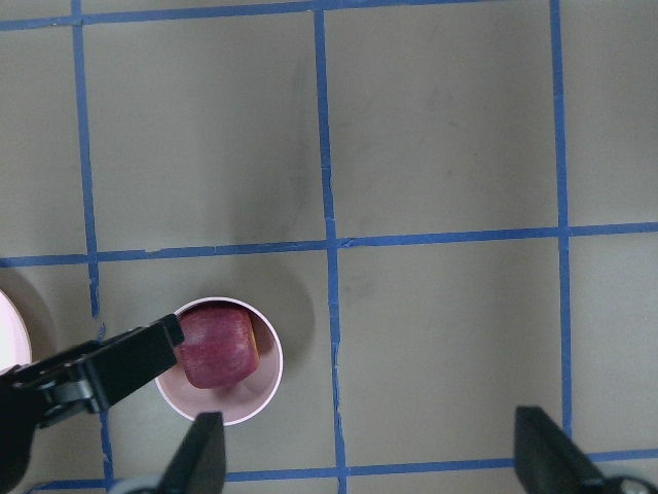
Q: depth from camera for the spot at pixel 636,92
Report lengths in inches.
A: I'd estimate 18.6 in.
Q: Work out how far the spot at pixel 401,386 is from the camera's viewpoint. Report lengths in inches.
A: The camera is 19.4 in from the spot at pixel 401,386.
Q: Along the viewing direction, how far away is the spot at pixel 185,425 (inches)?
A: Around 19.6 in.
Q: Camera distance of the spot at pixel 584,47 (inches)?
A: 18.6 in from the camera.
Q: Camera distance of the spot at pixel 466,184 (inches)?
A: That's 18.9 in.
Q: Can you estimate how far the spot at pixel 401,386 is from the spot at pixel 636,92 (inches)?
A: That's roughly 14.9 in.
